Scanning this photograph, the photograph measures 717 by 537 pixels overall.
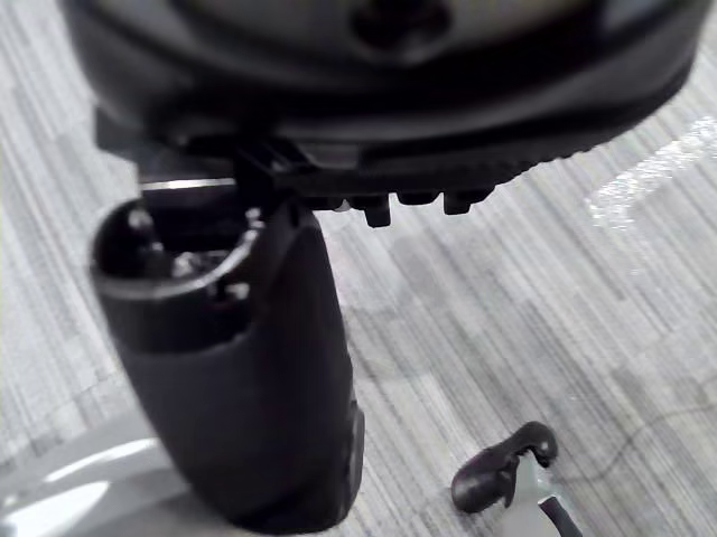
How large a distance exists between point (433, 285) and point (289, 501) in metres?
0.57

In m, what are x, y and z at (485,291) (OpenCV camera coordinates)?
(0.217, 0.028, 0.621)

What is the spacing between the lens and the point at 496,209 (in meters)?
0.63

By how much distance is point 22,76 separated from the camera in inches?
28.69

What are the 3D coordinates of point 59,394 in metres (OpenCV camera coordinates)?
(-0.591, 0.227, 0.638)

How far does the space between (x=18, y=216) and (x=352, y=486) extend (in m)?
0.98

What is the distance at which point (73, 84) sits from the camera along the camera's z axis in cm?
71.8

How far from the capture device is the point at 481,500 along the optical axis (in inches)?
21.50

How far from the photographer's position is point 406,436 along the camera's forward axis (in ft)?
2.00

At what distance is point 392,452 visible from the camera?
60.7cm

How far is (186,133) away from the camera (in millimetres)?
45

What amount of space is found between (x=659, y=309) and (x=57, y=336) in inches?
45.03

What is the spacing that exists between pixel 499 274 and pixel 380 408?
32.8 cm

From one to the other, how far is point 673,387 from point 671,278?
19.4cm

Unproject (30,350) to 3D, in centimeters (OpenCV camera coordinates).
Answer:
(-67.3, 14.8, 66.0)

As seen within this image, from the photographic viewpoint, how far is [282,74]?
0.128 feet

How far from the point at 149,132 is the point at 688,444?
2.798 ft

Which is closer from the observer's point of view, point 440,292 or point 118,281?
point 118,281

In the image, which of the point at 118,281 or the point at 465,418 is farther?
the point at 465,418

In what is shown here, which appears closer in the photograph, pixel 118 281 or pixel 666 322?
pixel 118 281

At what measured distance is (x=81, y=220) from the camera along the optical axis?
0.69 m
